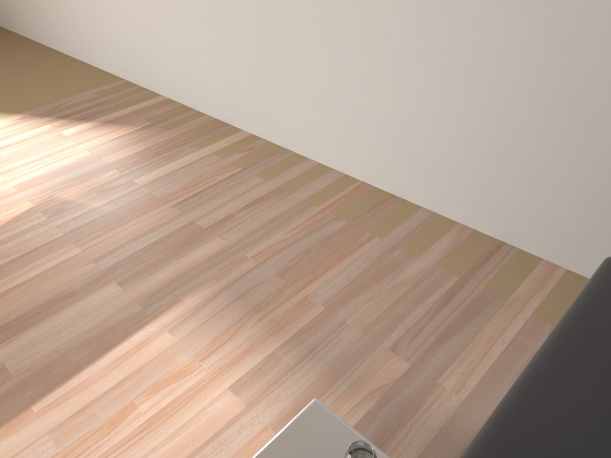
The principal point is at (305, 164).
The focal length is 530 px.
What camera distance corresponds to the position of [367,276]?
6.15 feet

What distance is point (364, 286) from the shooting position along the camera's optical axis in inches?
72.1

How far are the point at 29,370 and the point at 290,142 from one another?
153cm

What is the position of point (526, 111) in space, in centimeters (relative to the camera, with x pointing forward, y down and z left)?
(172, -17, -73)

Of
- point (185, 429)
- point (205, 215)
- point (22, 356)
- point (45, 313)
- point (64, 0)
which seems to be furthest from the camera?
point (64, 0)

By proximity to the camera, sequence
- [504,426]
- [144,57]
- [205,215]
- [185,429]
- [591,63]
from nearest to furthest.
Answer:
[504,426]
[185,429]
[591,63]
[205,215]
[144,57]

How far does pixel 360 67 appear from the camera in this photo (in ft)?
7.09

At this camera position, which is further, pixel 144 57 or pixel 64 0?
pixel 64 0

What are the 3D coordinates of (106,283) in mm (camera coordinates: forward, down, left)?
(1924, 438, 729)

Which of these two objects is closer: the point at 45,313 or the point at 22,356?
the point at 22,356

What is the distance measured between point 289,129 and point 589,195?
1.42 metres

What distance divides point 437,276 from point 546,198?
459 millimetres

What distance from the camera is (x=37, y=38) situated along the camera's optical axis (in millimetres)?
4845

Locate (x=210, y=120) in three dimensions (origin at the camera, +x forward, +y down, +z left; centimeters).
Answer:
(312, -26, 56)

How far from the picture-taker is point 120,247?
2.11 meters

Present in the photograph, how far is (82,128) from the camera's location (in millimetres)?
3127

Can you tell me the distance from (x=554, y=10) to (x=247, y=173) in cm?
151

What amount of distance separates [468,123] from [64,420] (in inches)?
62.4

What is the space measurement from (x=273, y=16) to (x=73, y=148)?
1.37 meters

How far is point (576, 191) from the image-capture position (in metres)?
1.71

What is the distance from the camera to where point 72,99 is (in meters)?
3.54

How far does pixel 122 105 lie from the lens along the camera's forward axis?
340 centimetres

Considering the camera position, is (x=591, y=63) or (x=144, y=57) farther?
(x=144, y=57)
